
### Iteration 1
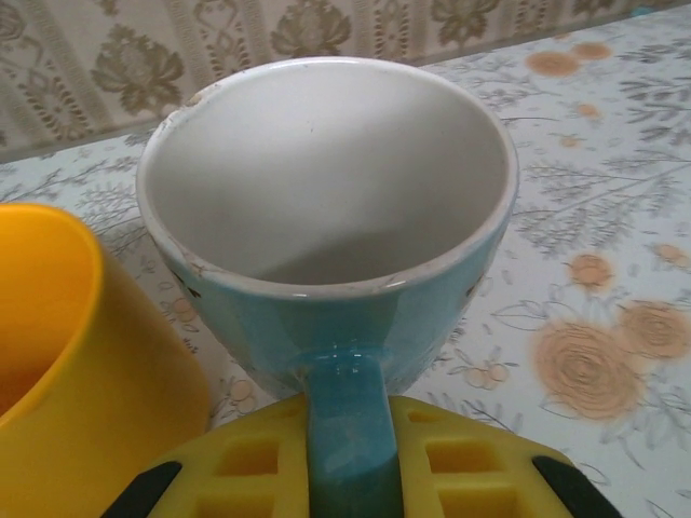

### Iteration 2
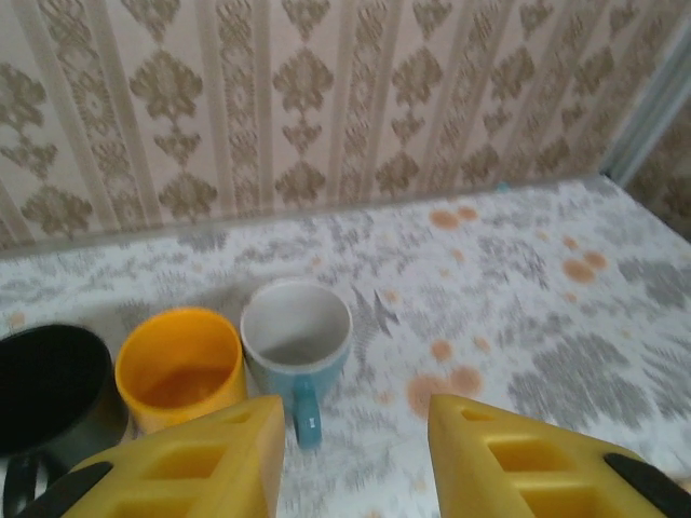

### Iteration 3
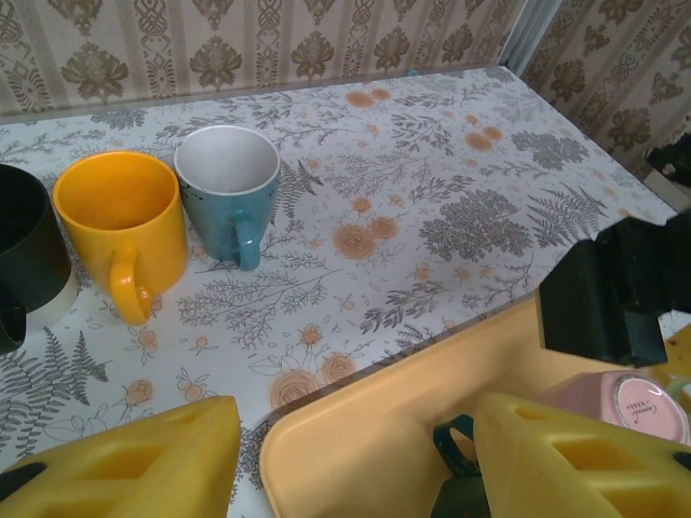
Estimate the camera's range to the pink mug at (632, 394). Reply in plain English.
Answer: Estimated at 26.2 centimeters.
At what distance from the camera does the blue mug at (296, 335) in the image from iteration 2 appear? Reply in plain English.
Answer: It's about 35.2 centimeters away.
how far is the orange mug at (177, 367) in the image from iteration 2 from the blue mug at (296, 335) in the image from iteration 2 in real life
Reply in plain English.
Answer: Looks like 9.9 centimeters.
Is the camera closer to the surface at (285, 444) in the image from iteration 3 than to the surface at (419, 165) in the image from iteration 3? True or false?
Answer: true
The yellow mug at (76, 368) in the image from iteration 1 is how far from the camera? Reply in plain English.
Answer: I'd say 9.6 centimeters.
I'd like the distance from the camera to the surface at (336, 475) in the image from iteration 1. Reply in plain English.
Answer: It's 6.6 centimeters away.
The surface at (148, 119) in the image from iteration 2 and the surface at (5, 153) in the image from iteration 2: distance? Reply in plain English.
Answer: 13.9 centimeters
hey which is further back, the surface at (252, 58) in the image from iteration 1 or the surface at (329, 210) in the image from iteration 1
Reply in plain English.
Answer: The surface at (252, 58) in the image from iteration 1, it's more distant.
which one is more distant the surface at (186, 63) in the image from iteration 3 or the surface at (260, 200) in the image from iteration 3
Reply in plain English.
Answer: The surface at (186, 63) in the image from iteration 3 is the more distant one.
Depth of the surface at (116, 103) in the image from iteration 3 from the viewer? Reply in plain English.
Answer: Maybe 51.7 centimeters.
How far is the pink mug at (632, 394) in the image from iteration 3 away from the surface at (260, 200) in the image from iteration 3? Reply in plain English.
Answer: Just about 28.6 centimeters.
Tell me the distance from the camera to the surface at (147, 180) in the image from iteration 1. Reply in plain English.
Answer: Its depth is about 9.1 centimeters.
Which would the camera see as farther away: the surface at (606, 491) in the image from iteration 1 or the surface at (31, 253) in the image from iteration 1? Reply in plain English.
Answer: The surface at (606, 491) in the image from iteration 1, it's more distant.
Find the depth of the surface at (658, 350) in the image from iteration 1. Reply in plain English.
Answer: Its depth is about 18.7 centimeters.
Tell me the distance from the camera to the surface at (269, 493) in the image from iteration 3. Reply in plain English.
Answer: Its depth is about 27.5 centimeters.
